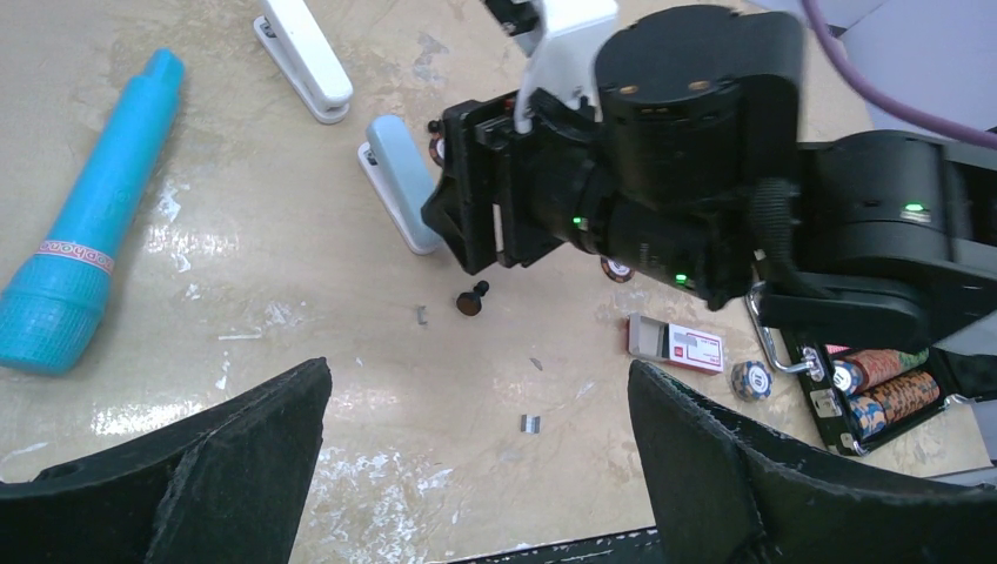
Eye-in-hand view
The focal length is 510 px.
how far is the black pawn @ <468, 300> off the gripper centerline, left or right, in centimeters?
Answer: Taken left-right from the claw, the black pawn @ <468, 300> is located 2.2 cm to the left.
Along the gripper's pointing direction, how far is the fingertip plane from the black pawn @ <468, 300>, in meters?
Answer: Looking down the gripper's axis, the fingertips are behind the black pawn @ <468, 300> by 0.181 m.
